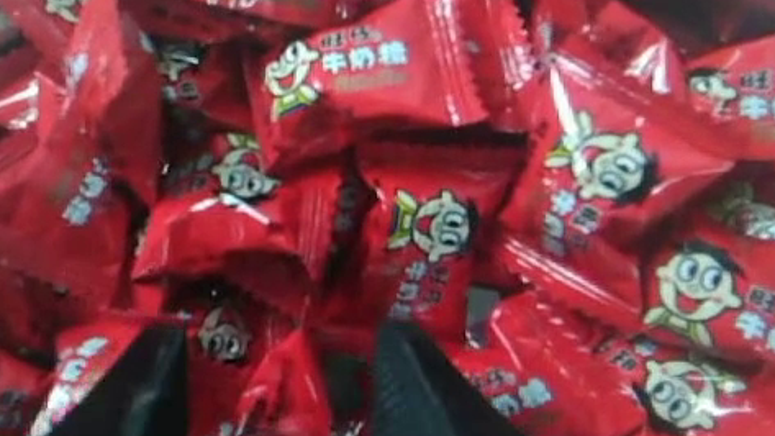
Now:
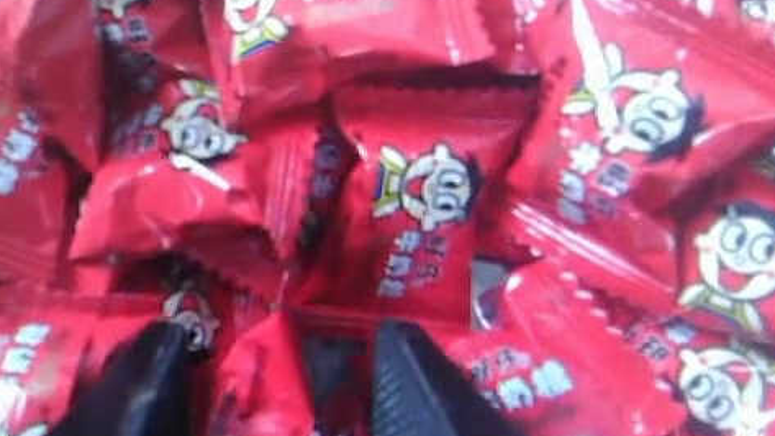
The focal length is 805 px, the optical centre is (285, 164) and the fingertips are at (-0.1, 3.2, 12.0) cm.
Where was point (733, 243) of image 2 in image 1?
[687, 274]
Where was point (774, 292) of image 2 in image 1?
[720, 314]
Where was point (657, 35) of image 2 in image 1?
[620, 105]
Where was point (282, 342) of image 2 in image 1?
[305, 354]
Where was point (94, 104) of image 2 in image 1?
[155, 152]
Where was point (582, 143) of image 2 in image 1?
[561, 190]
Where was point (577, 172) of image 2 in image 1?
[557, 214]
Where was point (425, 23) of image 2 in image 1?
[430, 92]
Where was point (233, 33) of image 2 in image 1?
[272, 97]
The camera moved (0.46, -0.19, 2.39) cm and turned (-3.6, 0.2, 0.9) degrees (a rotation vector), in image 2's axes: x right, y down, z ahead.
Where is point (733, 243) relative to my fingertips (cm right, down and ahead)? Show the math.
Match in image 1: (687, 274)
Lens distortion: small
With the camera's turn undone = (687, 274) rotated by (3.6, -0.2, -0.9) degrees = (682, 216)
Parallax in x = 682 - 733 = -51 px
Pixels from centre = 682 - 285 = 397 px
Depth = (focal length * move right - pixels from centre * move ahead) / parallax = (805 * 0.46 - 397 * 2.39) / (-51) = (370.3 - 948.83) / (-51) = -578.53 / (-51) = 11.3 cm
Right of the camera = (x - centre x) * depth / focal length = (733 - 285) * 11.3 / 805 = 6.3 cm
Down from the camera = (y - centre y) * depth / focal length = (243 - 164) * 11.3 / 805 = 1.1 cm
From the fingertips = (right, down, depth) - fingertips = (6.3, 1.1, 11.3) - (-0.1, 3.2, 12.0) = (6.4, -2.1, -0.7) cm
Is that point where the fingertips would close? no
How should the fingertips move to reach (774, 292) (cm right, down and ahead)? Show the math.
Match in image 1: (720, 314)
Lens distortion: small
With the camera's turn undone = (720, 314) rotated by (3.6, -0.2, -0.9) degrees = (714, 255)
Parallax in x = 714 - 774 = -60 px
Pixels from centre = 714 - 285 = 429 px
Depth = (focal length * move right - pixels from centre * move ahead) / parallax = (805 * 0.46 - 429 * 2.39) / (-60) = (370.3 - 1025.31) / (-60) = -655.01 / (-60) = 10.9 cm
Right of the camera = (x - centre x) * depth / focal length = (774 - 285) * 10.9 / 805 = 6.6 cm
Down from the camera = (y - centre y) * depth / focal length = (292 - 164) * 10.9 / 805 = 1.7 cm
From the fingertips = (right, down, depth) - fingertips = (6.6, 1.7, 10.9) - (-0.1, 3.2, 12.0) = (6.7, -1.5, -1.1) cm
Is that point where the fingertips would close? no
